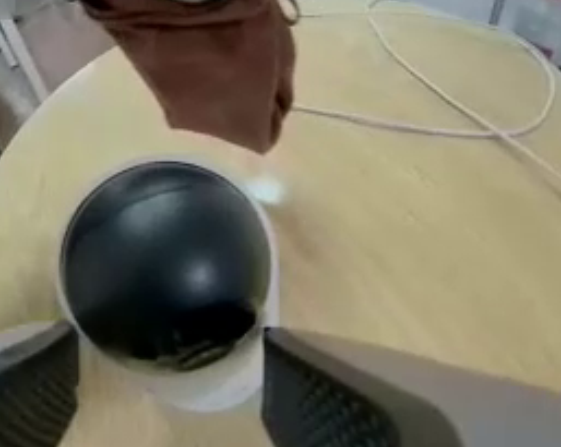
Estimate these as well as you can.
Comparing the spot at <12, 203> and the cloth at pixel <217, 35>, the smaller distance from the camera belongs to the cloth at pixel <217, 35>.
Measured from the camera, the spot at <173, 131> is 0.245 metres away.
From where the picture was taken, the spot at <191, 424> is about 0.138 metres away.
Looking through the camera, the spot at <317, 210> is about 0.205 metres away.
